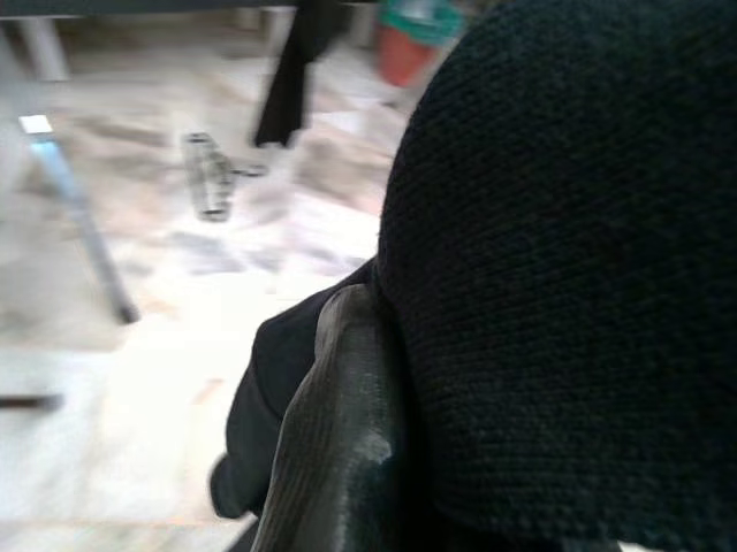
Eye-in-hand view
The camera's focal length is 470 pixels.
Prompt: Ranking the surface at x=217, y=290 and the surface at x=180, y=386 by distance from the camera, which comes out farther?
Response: The surface at x=217, y=290

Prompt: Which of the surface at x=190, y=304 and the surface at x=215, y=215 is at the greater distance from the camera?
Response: The surface at x=215, y=215

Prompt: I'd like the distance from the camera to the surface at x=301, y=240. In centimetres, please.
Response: Roughly 110.6 cm

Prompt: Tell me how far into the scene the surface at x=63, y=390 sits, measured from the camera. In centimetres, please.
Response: Roughly 79.4 cm

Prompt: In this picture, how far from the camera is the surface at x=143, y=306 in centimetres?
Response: Roughly 90.9 cm

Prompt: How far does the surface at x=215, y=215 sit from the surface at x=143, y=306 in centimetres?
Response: Roughly 29.1 cm

